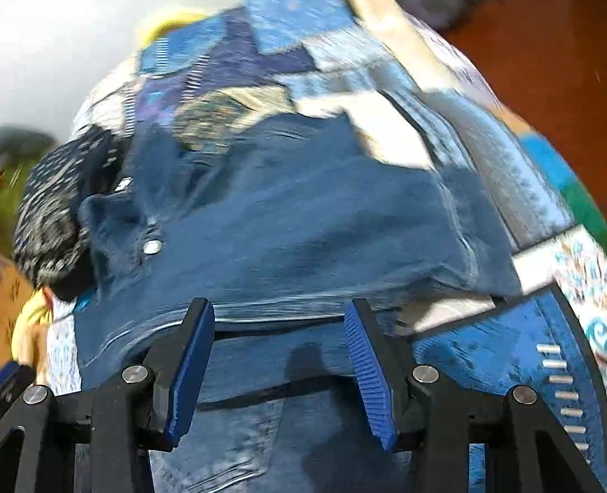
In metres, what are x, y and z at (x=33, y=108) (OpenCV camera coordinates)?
(-1.357, -0.684, 1.236)

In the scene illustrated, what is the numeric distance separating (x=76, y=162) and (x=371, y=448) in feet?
1.858

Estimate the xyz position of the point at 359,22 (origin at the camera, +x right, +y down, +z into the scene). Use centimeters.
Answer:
(11.7, -42.9, 55.6)

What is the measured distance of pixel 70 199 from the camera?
372mm

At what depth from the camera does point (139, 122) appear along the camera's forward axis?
1.647 ft

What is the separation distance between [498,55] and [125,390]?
1405 millimetres

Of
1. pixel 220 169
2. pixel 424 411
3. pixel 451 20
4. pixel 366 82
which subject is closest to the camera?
pixel 424 411

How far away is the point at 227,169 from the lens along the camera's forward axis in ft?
0.964

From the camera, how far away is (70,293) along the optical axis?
49.7cm

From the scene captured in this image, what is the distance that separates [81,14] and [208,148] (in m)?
1.359

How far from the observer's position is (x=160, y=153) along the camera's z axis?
0.338 meters

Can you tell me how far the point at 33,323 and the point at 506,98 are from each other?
1.405 metres

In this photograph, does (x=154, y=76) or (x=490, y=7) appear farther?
(x=490, y=7)

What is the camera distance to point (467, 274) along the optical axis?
183 mm

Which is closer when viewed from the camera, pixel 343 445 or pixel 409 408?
pixel 409 408

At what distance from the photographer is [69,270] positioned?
41.7cm

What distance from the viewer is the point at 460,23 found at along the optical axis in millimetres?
1111
